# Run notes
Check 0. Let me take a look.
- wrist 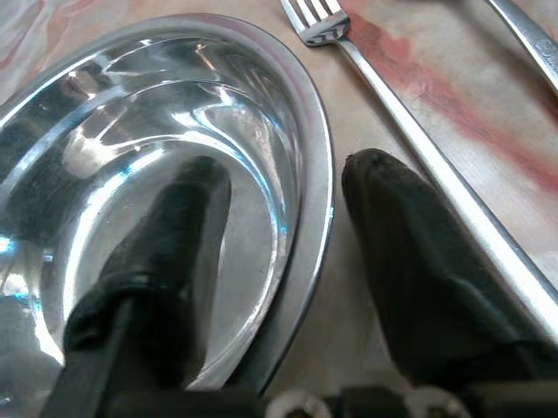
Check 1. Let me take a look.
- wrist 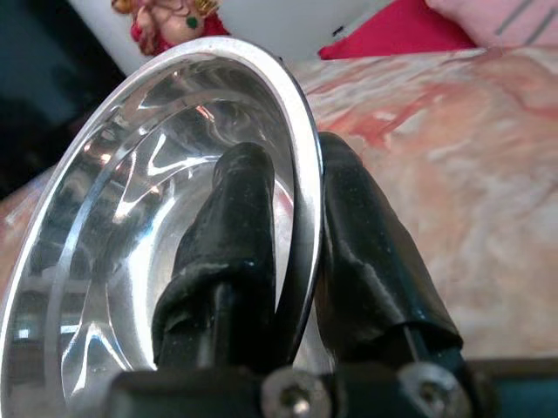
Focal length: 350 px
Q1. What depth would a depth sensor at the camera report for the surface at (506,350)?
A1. Around 13.6 centimeters

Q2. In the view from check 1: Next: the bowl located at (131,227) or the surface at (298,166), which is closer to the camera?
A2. The surface at (298,166)

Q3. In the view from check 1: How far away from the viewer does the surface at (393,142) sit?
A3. Around 26.9 centimeters

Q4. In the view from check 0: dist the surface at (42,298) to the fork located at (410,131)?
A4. Around 14.8 centimeters

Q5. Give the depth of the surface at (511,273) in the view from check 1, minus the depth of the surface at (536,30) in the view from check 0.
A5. 4.5 centimeters

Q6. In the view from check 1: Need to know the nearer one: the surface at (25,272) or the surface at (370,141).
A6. The surface at (25,272)

